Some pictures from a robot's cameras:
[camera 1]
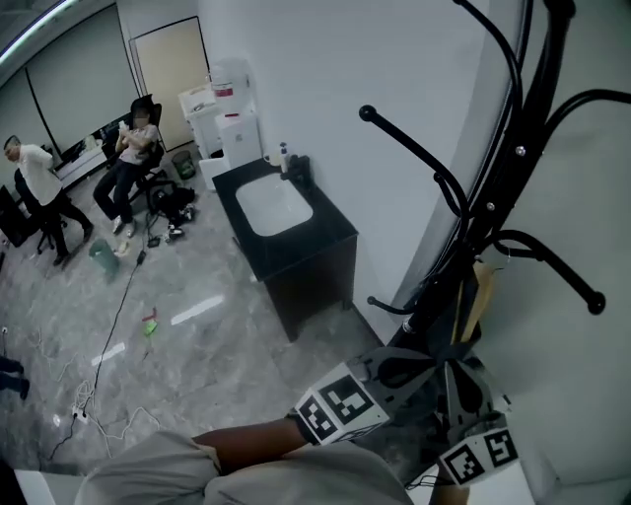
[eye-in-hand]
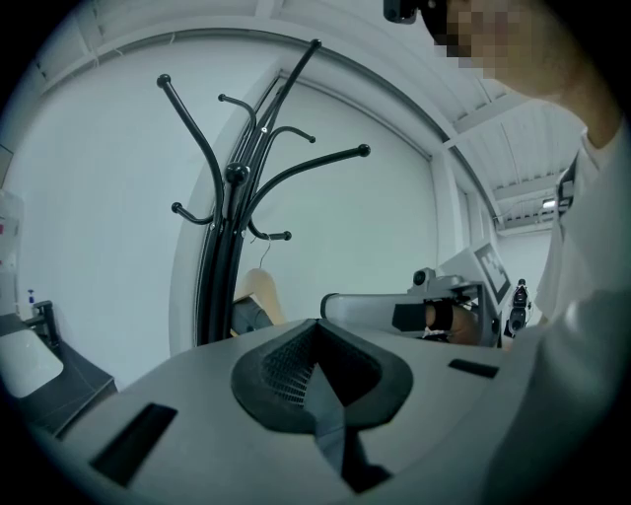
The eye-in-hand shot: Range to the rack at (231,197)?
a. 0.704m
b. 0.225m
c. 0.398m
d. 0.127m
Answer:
d
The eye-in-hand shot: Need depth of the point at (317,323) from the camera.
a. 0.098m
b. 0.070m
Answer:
a
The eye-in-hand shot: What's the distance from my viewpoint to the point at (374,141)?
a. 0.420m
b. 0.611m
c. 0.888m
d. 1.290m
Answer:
c
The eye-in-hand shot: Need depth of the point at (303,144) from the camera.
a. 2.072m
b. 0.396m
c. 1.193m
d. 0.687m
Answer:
d
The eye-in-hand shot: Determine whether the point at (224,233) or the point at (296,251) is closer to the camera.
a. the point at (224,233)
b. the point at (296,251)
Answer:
a
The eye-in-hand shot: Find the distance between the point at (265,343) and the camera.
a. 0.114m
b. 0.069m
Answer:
b
